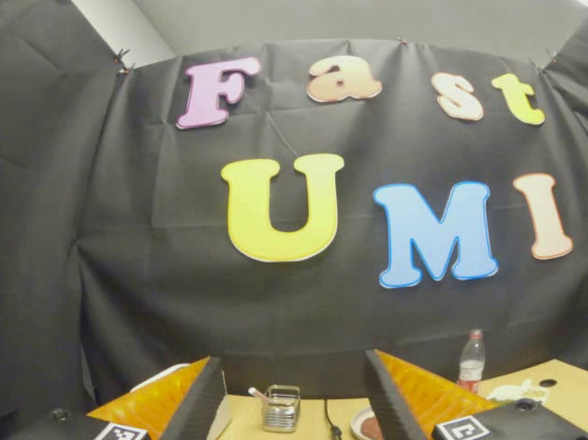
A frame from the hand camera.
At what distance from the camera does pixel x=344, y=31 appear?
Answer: 1.969 meters
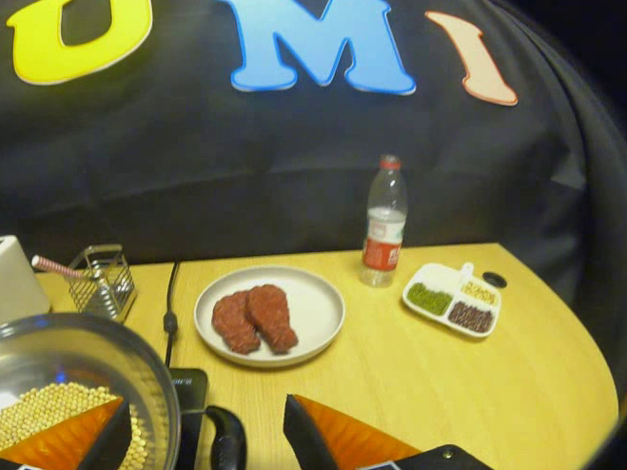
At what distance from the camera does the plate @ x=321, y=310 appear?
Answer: 0.416 meters
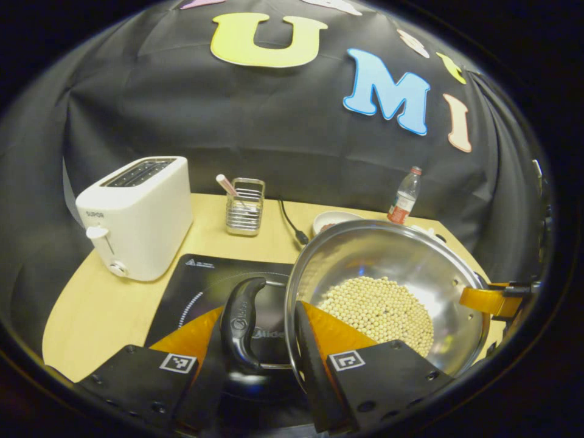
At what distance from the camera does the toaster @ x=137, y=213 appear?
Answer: 0.187 meters
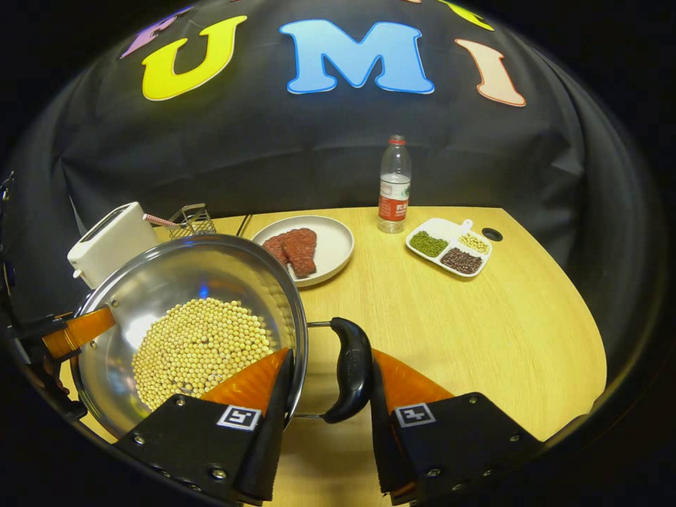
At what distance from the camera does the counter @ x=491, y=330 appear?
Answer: 0.254 meters
